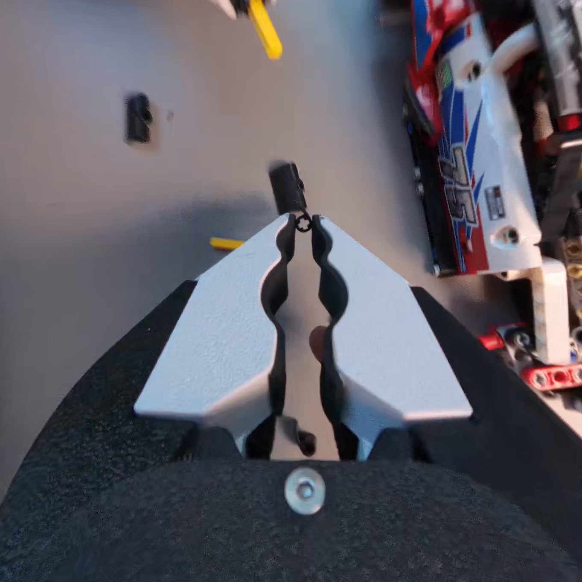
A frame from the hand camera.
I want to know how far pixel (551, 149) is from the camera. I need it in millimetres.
99
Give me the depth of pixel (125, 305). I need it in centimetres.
18.5
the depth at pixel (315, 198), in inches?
6.7
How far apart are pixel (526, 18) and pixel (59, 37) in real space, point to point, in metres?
0.231
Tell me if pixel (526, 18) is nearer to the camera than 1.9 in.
no
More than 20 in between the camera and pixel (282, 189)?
no
